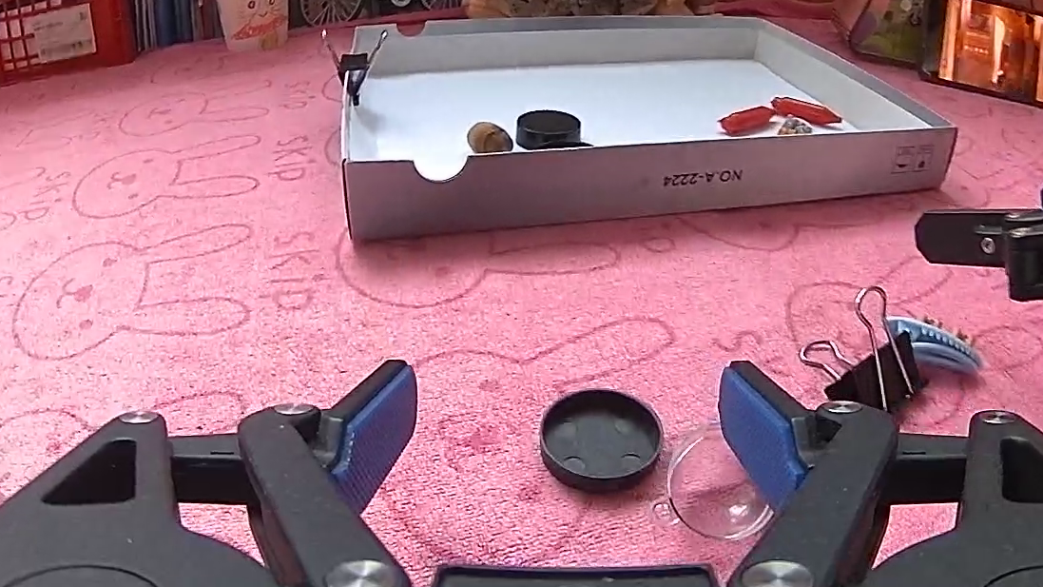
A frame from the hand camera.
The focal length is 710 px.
(1) Set the gripper width for the round black plastic cap near (601, 440): how wide is it in mm? Digits only.
Solution: 33
(2) camera to the little blue comb-like clip near (946, 350) distance pls
[mm] Digits only.
Solution: 213
(3) Of the two, the pink bunny-print cloth near (105, 269) and the round black plastic cap near (601, 440), which is closest to the camera?
Solution: round black plastic cap
